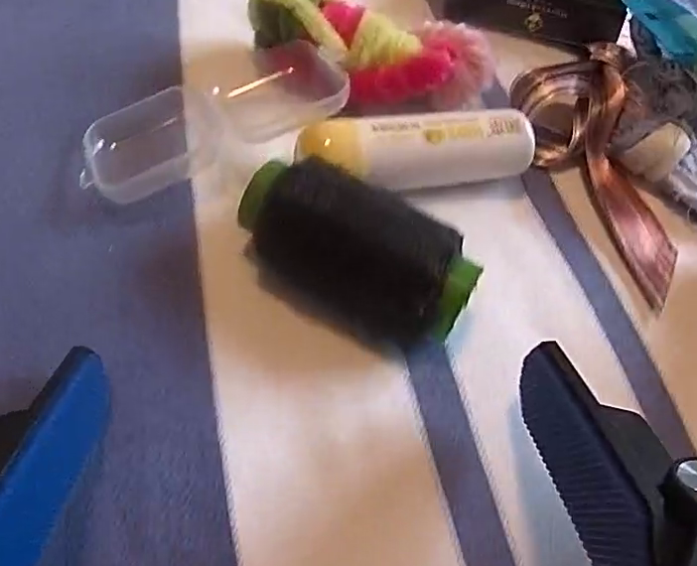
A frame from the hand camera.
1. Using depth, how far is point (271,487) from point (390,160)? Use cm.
8.3
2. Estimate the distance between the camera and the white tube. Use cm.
15.2
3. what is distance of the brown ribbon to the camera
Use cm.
17.4
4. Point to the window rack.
window rack not visible
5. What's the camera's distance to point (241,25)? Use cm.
19.4
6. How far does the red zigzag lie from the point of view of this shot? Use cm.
not in view
